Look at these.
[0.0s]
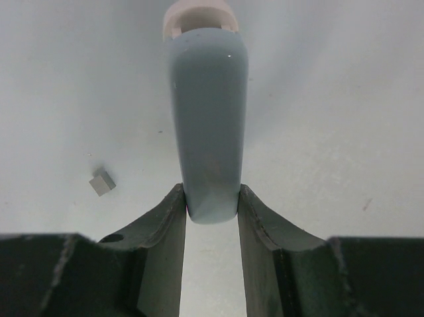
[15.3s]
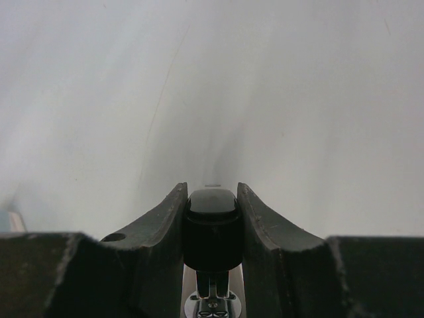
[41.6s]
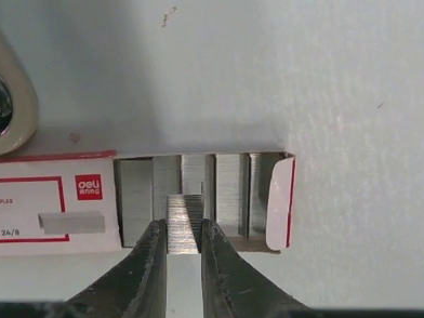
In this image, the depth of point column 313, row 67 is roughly 16.2 cm.
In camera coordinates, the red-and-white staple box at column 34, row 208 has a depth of 15.8 cm.
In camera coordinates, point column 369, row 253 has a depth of 17.9 cm.
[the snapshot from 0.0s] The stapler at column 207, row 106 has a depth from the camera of 8.9 cm.
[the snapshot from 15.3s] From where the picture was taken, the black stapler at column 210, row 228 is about 12.1 cm away.
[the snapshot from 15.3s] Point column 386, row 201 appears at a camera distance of 24.8 cm.
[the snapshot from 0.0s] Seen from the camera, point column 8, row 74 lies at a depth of 19.0 cm.
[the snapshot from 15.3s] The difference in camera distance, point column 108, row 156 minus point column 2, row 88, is -6.5 cm.
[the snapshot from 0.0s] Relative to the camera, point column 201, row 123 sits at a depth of 9.3 cm.
